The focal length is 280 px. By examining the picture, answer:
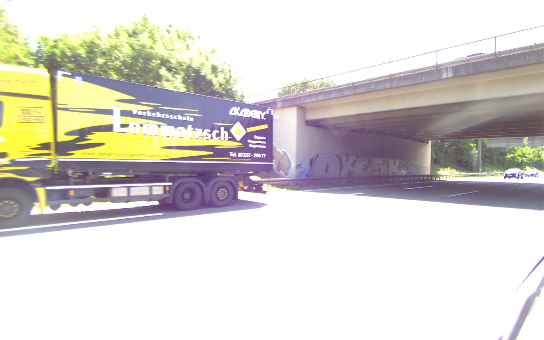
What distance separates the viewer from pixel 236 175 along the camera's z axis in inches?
507

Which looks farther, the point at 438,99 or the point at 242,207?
the point at 438,99

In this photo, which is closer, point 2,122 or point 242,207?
point 2,122

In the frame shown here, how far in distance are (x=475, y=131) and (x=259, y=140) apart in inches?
1197

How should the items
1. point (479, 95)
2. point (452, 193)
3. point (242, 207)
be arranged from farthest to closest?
point (452, 193) → point (479, 95) → point (242, 207)

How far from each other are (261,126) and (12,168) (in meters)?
7.80

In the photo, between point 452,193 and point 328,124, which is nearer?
point 452,193

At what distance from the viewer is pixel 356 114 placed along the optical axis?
22769 mm

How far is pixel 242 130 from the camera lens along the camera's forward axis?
436 inches

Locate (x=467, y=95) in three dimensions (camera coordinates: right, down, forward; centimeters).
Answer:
(1067, -370, 1509)

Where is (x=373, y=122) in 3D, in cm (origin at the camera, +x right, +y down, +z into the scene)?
(925, -376, 2484)

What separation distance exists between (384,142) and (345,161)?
25.2 feet

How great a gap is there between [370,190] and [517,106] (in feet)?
34.9

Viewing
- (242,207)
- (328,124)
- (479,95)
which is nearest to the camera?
(242,207)

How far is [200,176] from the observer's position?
10.6 m

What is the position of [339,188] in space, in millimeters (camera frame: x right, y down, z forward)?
(5033, 1463, 19878)

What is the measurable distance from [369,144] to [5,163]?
92.4 ft

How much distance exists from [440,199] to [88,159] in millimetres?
13784

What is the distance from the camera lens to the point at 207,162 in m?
10.1

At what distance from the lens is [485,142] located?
65.0 metres

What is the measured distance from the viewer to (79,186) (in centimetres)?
765

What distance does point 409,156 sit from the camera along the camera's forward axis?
116 feet

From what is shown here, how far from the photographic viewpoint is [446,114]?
20.6 m
